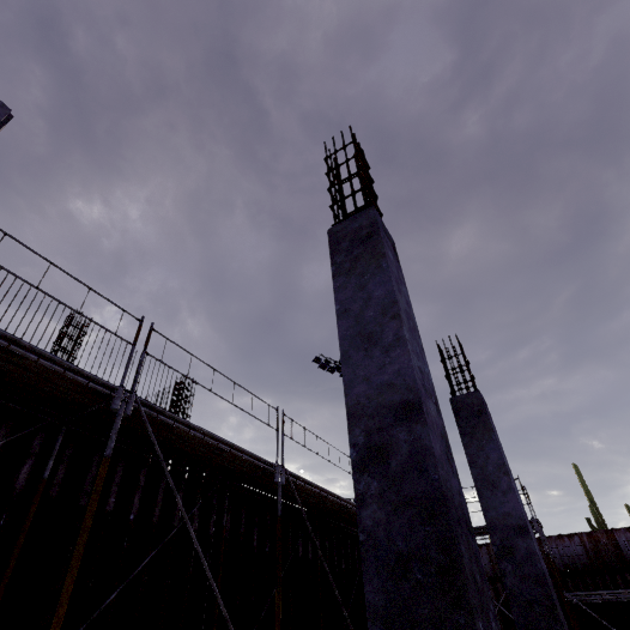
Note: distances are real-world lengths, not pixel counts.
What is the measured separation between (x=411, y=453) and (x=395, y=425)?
230 mm

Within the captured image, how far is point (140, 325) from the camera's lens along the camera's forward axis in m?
6.30

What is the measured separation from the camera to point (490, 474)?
677 centimetres

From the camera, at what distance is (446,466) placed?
2693 mm

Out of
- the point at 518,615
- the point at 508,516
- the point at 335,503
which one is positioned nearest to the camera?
the point at 518,615

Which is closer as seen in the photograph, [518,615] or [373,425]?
[373,425]

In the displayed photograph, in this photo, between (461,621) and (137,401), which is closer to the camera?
(461,621)

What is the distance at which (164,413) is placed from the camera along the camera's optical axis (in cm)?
608

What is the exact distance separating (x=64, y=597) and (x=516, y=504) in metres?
6.46

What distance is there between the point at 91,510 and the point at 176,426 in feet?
6.96

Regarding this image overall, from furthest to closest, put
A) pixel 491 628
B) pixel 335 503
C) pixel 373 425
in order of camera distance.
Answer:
pixel 335 503 → pixel 373 425 → pixel 491 628

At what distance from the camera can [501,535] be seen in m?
6.21

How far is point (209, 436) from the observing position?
6.96 m

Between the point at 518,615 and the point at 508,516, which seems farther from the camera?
the point at 508,516

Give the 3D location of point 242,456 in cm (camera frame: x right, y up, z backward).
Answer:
(-141, -276, -729)

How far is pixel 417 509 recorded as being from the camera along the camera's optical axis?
2.40 m

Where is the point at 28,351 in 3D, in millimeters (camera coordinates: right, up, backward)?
(-3704, -474, -4760)

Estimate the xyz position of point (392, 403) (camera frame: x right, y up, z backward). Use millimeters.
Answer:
(578, -666, -2900)

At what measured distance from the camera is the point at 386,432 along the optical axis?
2791 mm

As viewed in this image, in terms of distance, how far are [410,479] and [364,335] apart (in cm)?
127

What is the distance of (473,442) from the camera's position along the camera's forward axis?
7.20m

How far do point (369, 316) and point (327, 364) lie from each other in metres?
19.7

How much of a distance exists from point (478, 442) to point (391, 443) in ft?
17.3
